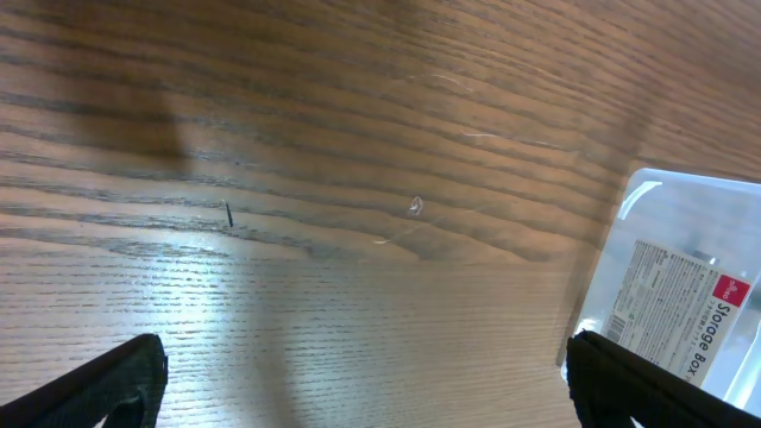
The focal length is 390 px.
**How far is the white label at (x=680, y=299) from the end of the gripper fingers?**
8 inches

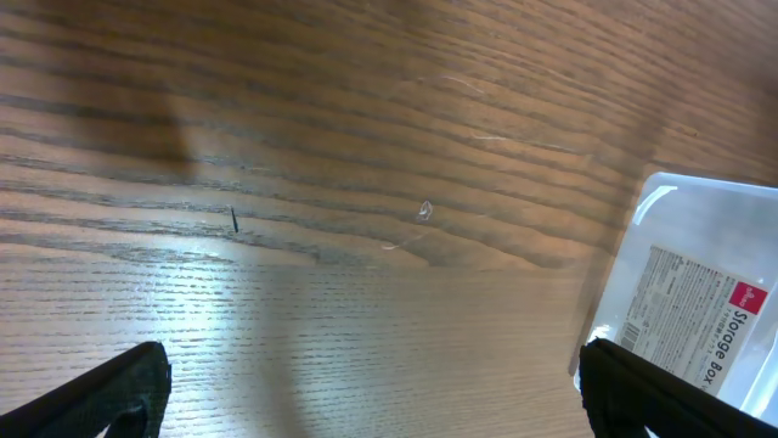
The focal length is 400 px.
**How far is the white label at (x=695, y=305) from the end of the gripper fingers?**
8 inches

